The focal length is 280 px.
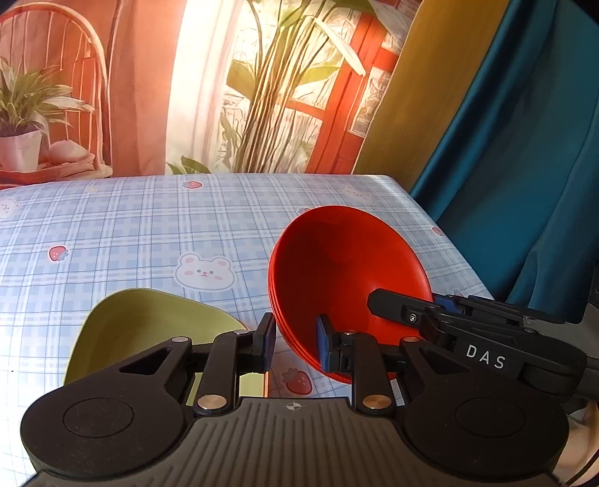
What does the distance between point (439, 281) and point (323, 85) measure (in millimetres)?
367

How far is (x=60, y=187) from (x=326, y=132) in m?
0.463

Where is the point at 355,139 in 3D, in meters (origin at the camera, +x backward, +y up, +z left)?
(-0.507, 0.213, -0.123)

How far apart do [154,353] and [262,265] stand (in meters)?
0.231

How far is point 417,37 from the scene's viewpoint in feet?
1.251

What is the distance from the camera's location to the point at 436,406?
0.052m

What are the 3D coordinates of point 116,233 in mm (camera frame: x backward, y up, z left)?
(-278, 17, 203)

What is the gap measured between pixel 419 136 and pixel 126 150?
25.49 inches

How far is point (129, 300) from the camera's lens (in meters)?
0.186

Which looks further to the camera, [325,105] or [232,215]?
[325,105]

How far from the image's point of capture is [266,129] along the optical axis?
1.522 feet

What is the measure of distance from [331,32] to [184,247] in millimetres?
389

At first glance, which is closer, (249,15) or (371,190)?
(249,15)

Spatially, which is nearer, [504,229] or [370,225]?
[370,225]

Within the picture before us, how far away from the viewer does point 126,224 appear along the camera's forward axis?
0.956ft

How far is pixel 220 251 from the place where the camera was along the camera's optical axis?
30.7 cm

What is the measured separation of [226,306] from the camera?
0.852 ft

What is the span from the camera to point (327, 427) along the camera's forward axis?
5.0 cm

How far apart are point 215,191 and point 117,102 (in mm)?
234

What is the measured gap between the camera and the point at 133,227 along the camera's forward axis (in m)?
0.293

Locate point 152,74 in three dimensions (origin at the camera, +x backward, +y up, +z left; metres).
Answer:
(-0.327, 0.266, 0.214)

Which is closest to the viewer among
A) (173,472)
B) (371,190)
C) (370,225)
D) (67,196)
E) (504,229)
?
(173,472)

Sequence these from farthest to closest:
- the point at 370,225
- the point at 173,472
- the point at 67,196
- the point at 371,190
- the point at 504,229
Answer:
1. the point at 371,190
2. the point at 504,229
3. the point at 67,196
4. the point at 370,225
5. the point at 173,472
